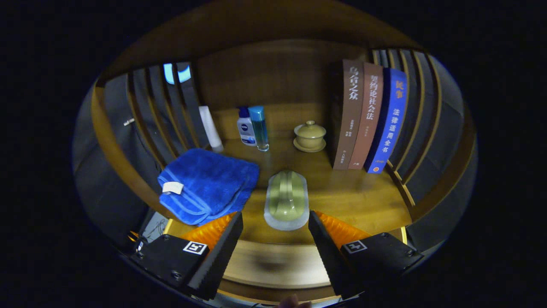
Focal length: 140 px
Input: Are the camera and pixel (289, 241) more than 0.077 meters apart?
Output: yes
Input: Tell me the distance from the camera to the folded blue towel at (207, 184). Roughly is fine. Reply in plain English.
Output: In this image, the depth of the folded blue towel at (207, 184) is roughly 0.22 meters.
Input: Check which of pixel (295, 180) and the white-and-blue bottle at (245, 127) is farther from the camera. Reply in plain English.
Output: For pixel (295, 180) versus the white-and-blue bottle at (245, 127), the deeper object is the white-and-blue bottle at (245, 127).
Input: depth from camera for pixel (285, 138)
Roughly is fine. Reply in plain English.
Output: Relative to the camera, pixel (285, 138) sits at a depth of 0.43 meters.
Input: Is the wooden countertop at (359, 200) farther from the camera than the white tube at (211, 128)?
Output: no
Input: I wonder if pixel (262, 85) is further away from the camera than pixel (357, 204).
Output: yes
